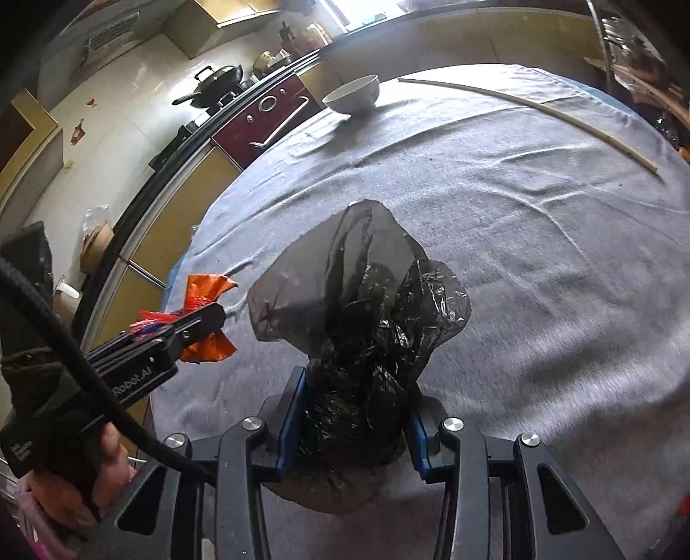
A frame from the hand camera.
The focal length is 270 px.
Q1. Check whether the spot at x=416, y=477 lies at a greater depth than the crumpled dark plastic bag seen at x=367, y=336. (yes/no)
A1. yes

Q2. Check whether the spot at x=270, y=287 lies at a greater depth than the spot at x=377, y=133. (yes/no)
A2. no

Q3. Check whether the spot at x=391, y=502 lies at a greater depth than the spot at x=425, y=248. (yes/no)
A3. no

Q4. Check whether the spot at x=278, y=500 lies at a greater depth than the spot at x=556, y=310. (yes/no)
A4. yes

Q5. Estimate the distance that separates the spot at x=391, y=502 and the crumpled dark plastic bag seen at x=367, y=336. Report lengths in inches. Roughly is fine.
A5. around 4 inches

